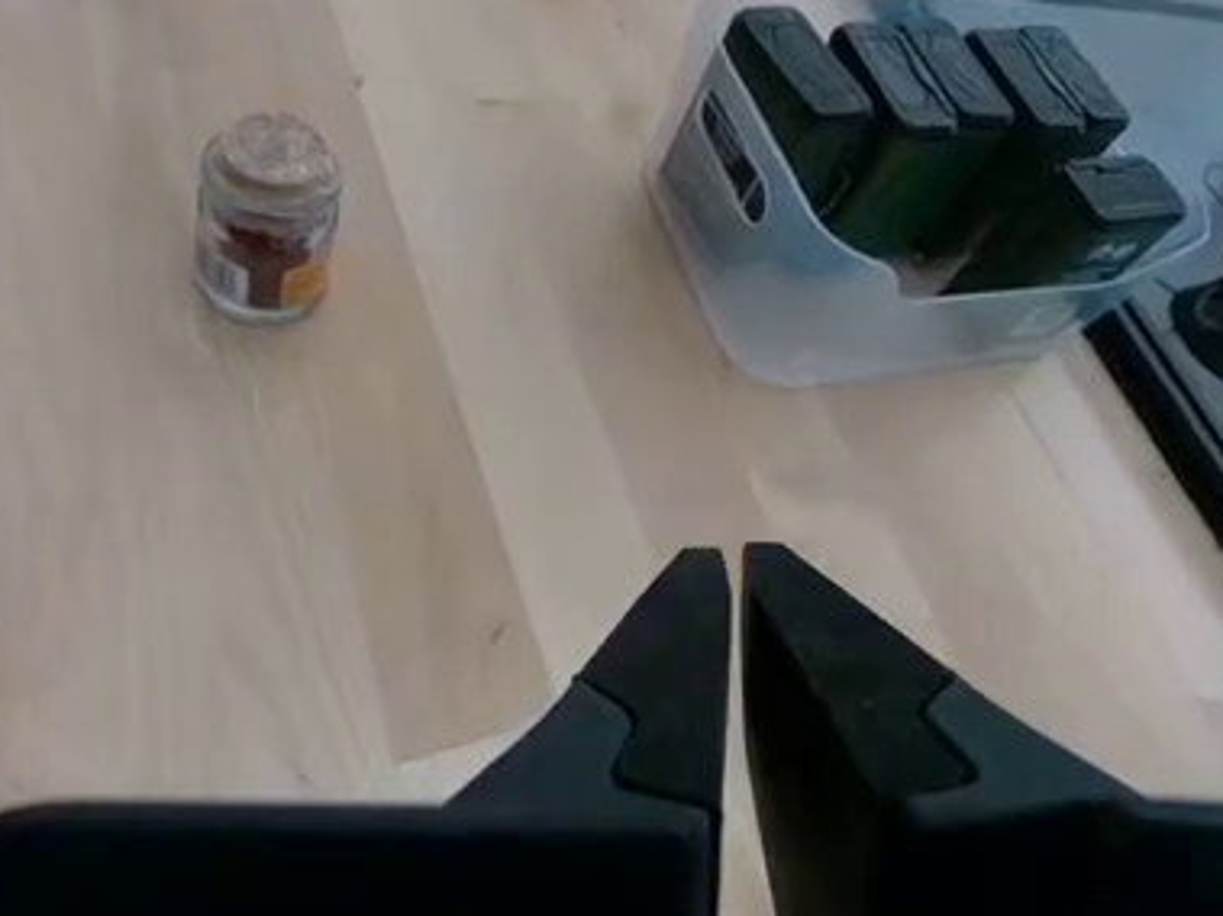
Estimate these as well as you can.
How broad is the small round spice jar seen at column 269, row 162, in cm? 3.9 centimetres
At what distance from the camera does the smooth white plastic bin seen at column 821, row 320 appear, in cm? 35.6 centimetres
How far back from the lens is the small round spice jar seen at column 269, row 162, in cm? 29.7 centimetres
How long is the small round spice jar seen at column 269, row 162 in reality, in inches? 2.5 inches
